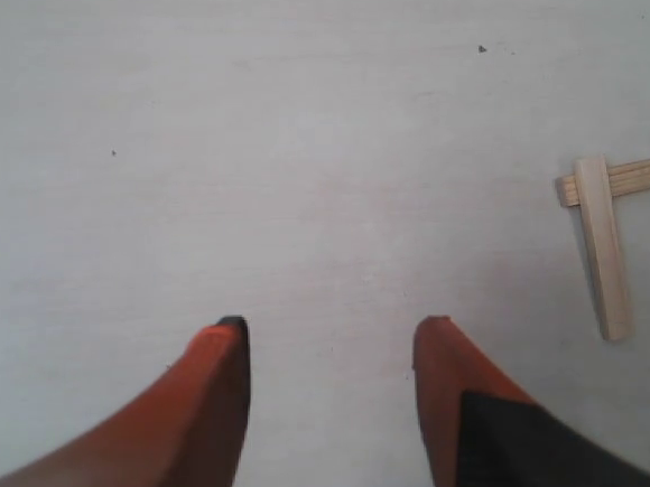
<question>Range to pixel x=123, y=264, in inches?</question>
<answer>Depth: 10.6 inches.</answer>
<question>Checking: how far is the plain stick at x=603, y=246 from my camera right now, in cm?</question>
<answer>I'd say 32.9 centimeters.</answer>
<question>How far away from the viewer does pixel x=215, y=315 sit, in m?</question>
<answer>I'd estimate 0.279 meters.</answer>
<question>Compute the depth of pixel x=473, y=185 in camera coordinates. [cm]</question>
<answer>Looks like 31.9 centimeters.</answer>
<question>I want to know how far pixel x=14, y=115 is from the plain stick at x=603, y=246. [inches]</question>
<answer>Around 12.8 inches.</answer>
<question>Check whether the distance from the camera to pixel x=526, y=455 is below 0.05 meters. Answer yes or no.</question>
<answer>No.</answer>
